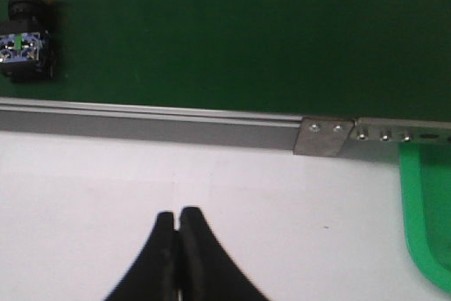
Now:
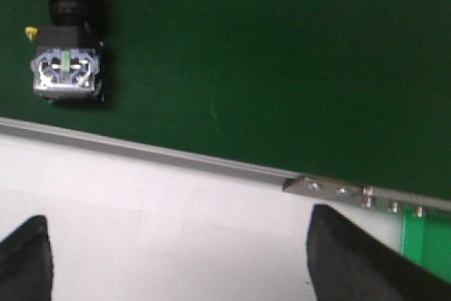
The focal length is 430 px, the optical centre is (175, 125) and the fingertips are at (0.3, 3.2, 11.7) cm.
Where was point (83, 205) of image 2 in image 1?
[123, 183]
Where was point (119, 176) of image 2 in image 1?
[151, 156]
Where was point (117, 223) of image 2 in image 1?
[153, 194]
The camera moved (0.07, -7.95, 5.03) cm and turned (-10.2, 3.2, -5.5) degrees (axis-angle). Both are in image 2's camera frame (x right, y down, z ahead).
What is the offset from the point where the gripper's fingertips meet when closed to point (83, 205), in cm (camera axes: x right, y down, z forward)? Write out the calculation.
Same point in image 1: (123, 183)
Lens distortion: small
Corrected for the turn = (123, 183) rotated by (10.2, -3.2, 5.5) degrees = (97, 100)
Shift in y = 100 − 205 = -105 px
Pixels from centre = 100 − 125 = -25 px
Depth = (focal length × move down − pixels from centre × move ahead) ÷ shift = (430 × (-7.95) − (-25) × 5.03) ÷ (-105) = (-3418.5 − (-125.75)) ÷ (-105) = -3292.75 ÷ (-105) = 31.4 cm
Right of the camera = (x − centre x) × depth ÷ focal length = (83 − 175) × 31.4 ÷ 430 = -6.7 cm
Down from the camera = (y − centre y) × depth ÷ focal length = (205 − 125) × 31.4 ÷ 430 = 5.8 cm
Offset = (right, down, depth) − fingertips = (-6.7, 5.8, 31.4) − (0.3, 3.2, 11.7) = (-7.0, 2.6, 19.7) cm
Between the fingers? no
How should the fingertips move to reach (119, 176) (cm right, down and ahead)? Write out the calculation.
Same point in image 1: (151, 156)
Lens distortion: small
Corrected for the turn = (151, 156) rotated by (10.2, -3.2, 5.5) degrees = (127, 76)
Shift in y = 76 − 176 = -100 px
Pixels from centre = 76 − 125 = -49 px
Depth = (focal length × move down − pixels from centre × move ahead) ÷ shift = (430 × (-7.95) − (-49) × 5.03) ÷ (-100) = (-3418.5 − (-246.47)) ÷ (-100) = -3172.03 ÷ (-100) = 31.7 cm
Right of the camera = (x − centre x) × depth ÷ focal length = (119 − 175) × 31.7 ÷ 430 = -4.1 cm
Down from the camera = (y − centre y) × depth ÷ focal length = (176 − 125) × 31.7 ÷ 430 = 3.8 cm
Offset = (right, down, depth) − fingertips = (-4.1, 3.8, 31.7) − (0.3, 3.2, 11.7) = (-4.4, 0.6, 20.0) cm
Between the fingers? no
